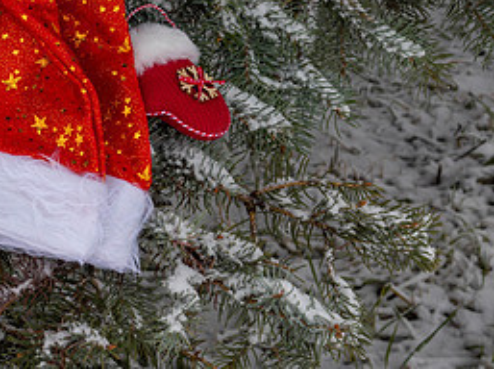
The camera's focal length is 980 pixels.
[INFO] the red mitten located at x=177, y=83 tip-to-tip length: 5 inches.
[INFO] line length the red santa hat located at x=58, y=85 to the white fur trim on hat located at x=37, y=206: 4 inches.
